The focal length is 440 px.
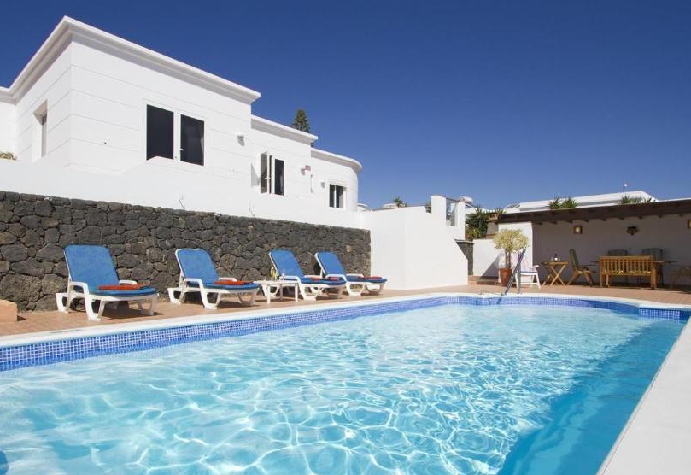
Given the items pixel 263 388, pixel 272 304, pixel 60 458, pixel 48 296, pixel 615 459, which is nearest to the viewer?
pixel 615 459

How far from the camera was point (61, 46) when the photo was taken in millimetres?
8631

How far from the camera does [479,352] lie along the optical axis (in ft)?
17.5

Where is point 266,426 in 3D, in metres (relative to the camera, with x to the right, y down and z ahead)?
(-0.55, 1.30, 2.93)

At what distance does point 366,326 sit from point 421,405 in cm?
363

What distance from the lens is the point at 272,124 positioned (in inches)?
519

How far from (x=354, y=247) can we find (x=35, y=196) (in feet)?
27.0

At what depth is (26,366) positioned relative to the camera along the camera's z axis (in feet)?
13.3

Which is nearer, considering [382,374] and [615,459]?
[615,459]

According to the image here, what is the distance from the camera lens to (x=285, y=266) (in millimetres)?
9797

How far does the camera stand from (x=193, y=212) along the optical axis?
8.87 metres

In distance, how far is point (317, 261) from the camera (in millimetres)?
11599

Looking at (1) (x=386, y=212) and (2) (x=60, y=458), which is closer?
(2) (x=60, y=458)

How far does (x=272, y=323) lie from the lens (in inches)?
255

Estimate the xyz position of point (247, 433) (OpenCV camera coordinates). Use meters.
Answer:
(-0.65, 1.30, 2.81)

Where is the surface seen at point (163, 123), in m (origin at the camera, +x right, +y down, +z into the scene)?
(-4.17, -2.61, 9.93)

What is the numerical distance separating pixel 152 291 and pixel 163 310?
980mm

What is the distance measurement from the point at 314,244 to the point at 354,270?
69.4 inches

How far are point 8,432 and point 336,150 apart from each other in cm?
1536

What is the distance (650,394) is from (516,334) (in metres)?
3.95

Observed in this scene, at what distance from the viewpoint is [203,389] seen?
3653mm

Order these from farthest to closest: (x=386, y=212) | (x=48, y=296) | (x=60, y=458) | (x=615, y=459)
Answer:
1. (x=386, y=212)
2. (x=48, y=296)
3. (x=60, y=458)
4. (x=615, y=459)
